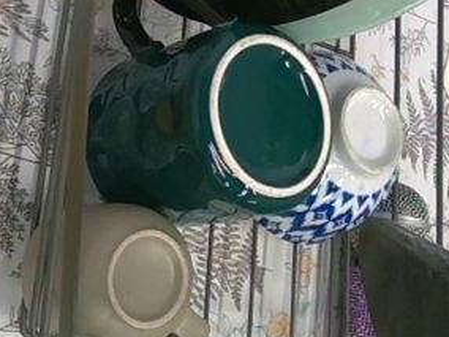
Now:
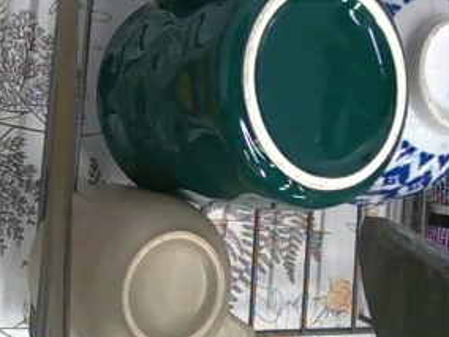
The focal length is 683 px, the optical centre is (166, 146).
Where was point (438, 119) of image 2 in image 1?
[357, 163]
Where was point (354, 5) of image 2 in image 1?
[289, 58]
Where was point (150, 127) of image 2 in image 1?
[131, 150]
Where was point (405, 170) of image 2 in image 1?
[331, 206]
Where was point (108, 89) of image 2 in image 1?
[94, 124]
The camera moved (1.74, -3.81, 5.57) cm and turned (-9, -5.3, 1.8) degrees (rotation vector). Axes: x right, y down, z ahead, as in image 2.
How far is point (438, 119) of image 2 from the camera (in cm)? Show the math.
In image 1: (357, 163)
Lens distortion: small
Without the rotation = (357, 163) rotated by (9, 5.3, -1.8) degrees = (428, 47)
Disparity in y = 47 - 119 = -72 px
Pixels from centre = 47 - 146 = -99 px
Depth = (focal length · move down - pixels from centre · move ahead) / disparity = (683 · (-3.81) - (-99) · 5.57) / (-72) = (-2602.23 - (-551.43)) / (-72) = -2050.8 / (-72) = 28.5 cm
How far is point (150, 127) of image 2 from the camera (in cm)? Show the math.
In image 1: (131, 150)
Lens distortion: small
Without the rotation = (131, 150) rotated by (9, 5.3, -1.8) degrees = (193, 42)
Disparity in y = 42 - 127 = -85 px
Pixels from centre = 42 - 146 = -104 px
Depth = (focal length · move down - pixels from centre · move ahead) / disparity = (683 · (-3.81) - (-104) · 5.57) / (-85) = (-2602.23 - (-579.28)) / (-85) = -2022.95 / (-85) = 23.8 cm
